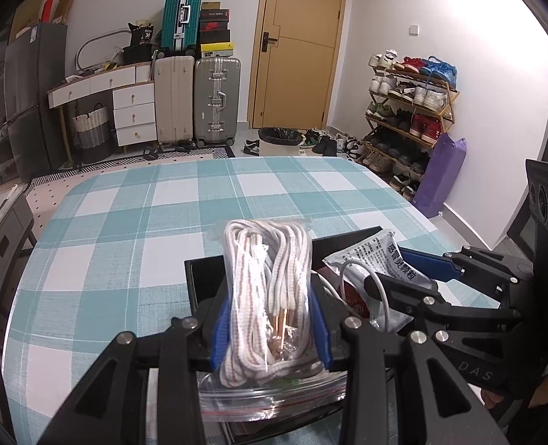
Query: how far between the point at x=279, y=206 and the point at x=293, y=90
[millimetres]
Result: approx. 2211 millimetres
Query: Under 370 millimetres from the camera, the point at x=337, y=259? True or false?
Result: true
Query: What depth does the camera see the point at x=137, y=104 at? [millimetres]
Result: approx. 1280 millimetres
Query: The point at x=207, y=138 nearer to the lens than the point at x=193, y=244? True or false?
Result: false
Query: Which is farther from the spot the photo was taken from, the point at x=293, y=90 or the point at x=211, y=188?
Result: the point at x=293, y=90
